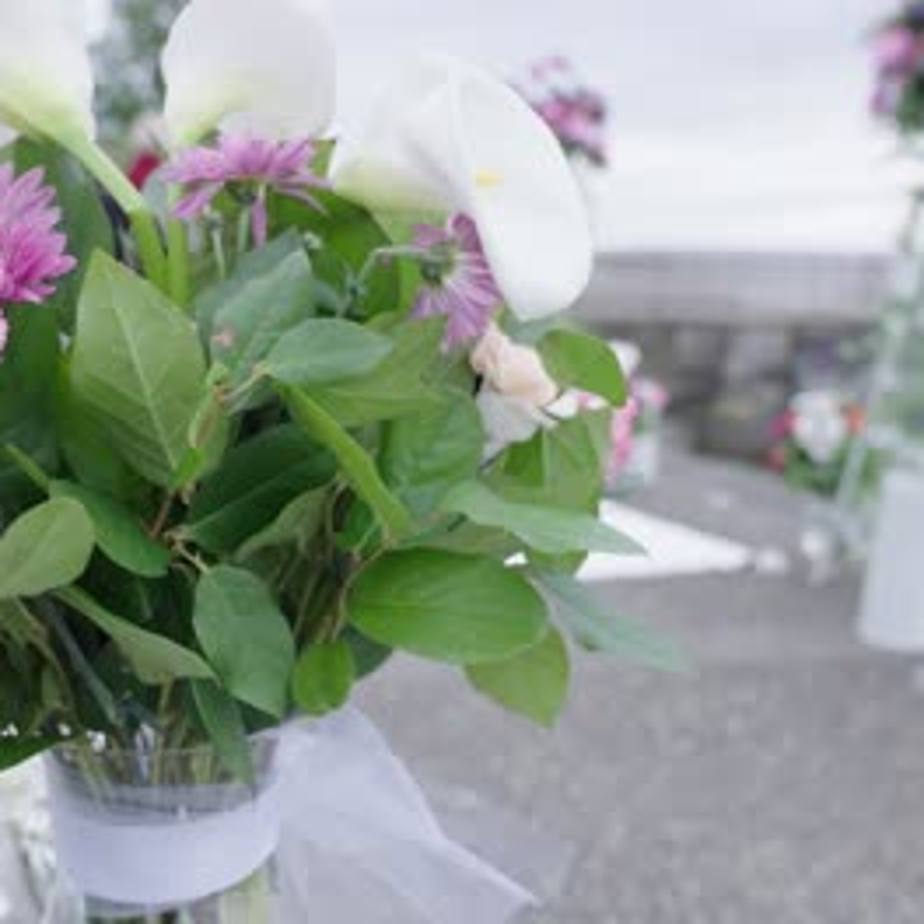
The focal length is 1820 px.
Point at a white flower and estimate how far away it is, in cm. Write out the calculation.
Position in the image: (477, 176)
Endpoints: (383, 96), (589, 274)
Size in pixels = √((589 - 383)² + (274 - 96)²) = 272 px
Actual size ≈ 7.8 cm
Distance = focal length × actual size / size in pixels = 1820 × 7.8 / 272 = 52.2 cm
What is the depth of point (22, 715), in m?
0.556
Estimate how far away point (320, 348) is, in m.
0.521
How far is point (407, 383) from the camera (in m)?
0.532
